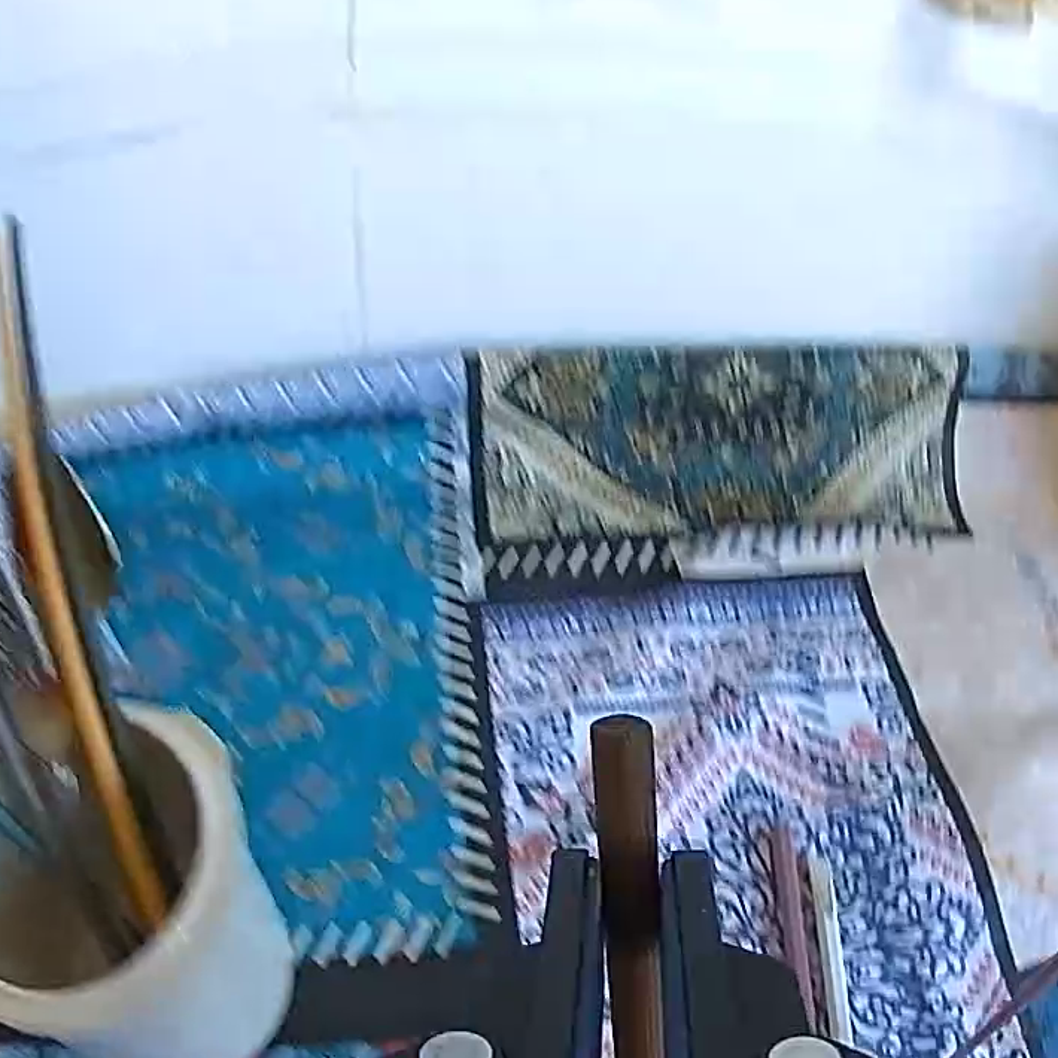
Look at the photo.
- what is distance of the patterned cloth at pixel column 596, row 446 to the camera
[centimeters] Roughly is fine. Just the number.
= 42
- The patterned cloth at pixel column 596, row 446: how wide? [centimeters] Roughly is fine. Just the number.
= 8
